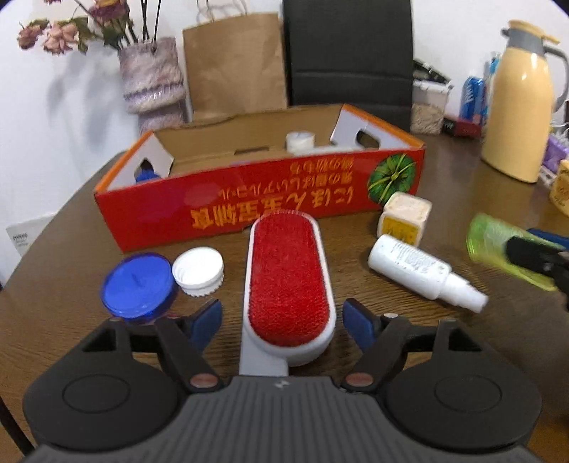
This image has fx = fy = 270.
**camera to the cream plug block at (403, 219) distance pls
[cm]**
approximately 20.7 cm

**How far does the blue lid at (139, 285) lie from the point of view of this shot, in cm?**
approximately 18.2 cm

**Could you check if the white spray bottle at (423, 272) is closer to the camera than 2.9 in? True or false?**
false

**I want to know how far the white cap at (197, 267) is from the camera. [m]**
approximately 0.194 m

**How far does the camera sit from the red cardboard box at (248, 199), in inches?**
approximately 9.1 in

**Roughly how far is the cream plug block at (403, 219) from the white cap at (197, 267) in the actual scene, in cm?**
approximately 17.1 cm

